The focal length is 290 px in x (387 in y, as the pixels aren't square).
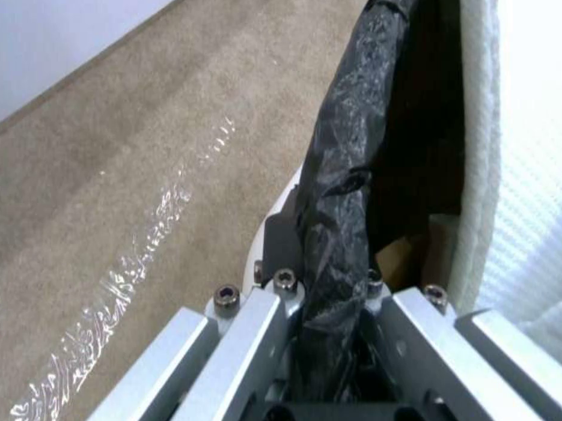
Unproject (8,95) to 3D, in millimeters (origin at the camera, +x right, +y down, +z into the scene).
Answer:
(-386, -122, 415)

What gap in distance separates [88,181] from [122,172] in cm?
4.7

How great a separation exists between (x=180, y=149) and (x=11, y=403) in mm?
330

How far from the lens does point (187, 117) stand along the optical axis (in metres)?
0.549

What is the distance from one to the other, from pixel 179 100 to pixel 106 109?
0.403 feet

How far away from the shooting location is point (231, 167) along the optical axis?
1.757 ft

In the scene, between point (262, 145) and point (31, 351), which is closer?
point (31, 351)

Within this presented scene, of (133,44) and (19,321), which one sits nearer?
(19,321)

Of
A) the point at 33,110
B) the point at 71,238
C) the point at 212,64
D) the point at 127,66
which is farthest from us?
the point at 212,64

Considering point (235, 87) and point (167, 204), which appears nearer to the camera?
point (167, 204)

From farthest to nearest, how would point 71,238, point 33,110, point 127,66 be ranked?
1. point 127,66
2. point 33,110
3. point 71,238

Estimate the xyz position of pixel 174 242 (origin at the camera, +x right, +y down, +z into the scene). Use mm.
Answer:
(-163, 36, 448)

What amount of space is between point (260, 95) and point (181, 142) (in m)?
0.196

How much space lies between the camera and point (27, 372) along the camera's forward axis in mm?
337

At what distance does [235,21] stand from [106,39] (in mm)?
298

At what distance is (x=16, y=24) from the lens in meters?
0.383

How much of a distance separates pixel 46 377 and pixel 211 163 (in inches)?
12.44

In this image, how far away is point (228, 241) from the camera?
0.476 metres

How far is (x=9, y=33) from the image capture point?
1.251 feet

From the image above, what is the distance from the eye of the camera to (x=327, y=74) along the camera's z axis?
73.8 centimetres

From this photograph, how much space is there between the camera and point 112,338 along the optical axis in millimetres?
374

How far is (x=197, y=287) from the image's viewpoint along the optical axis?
0.432 meters

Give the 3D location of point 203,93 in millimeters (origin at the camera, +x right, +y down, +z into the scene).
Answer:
(-155, -174, 586)
